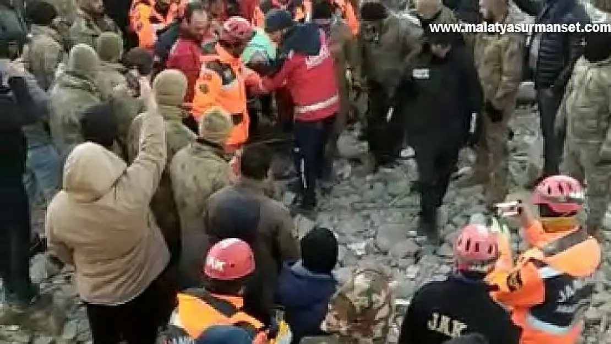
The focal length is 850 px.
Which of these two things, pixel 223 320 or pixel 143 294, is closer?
pixel 223 320

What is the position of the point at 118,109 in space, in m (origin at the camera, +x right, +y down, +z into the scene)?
(-1.40, -0.47, 6.37)

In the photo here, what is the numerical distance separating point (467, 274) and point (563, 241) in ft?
2.51

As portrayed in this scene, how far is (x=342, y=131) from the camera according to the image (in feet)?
29.9

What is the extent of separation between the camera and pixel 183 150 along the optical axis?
5.63 meters

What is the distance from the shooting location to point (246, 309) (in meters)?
4.79

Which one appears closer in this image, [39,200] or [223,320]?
[223,320]

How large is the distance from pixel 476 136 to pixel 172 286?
3.37 metres

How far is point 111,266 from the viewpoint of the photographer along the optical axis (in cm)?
518

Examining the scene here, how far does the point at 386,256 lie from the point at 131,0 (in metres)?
4.55

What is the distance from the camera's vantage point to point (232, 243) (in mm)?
4270

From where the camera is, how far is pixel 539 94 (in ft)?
25.4

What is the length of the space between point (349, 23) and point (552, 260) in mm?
4471

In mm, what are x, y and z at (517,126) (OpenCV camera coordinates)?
(2299, -490, 9242)

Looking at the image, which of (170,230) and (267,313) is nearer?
(267,313)

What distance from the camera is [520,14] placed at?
8.50m

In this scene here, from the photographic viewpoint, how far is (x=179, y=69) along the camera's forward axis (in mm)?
7484

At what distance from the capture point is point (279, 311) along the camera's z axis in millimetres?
4781

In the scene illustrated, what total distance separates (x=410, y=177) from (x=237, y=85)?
2433 millimetres

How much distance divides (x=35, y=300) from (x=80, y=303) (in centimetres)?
36

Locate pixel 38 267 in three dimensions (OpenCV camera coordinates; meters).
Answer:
(-2.28, 0.81, 7.26)

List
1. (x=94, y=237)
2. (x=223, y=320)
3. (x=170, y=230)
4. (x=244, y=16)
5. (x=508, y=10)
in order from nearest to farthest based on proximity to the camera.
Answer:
(x=223, y=320), (x=94, y=237), (x=170, y=230), (x=508, y=10), (x=244, y=16)

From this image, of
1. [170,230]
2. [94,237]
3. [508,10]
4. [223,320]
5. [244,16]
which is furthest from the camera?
[244,16]
